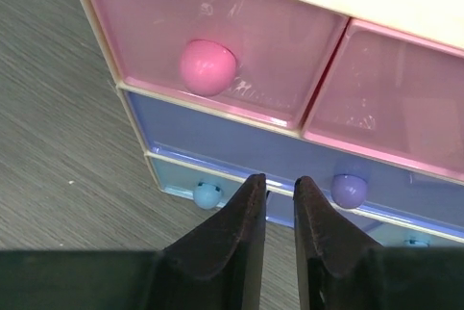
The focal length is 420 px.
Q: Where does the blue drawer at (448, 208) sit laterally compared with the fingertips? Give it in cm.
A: 8.8 to the right
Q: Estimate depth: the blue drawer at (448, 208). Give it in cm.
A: 21.8
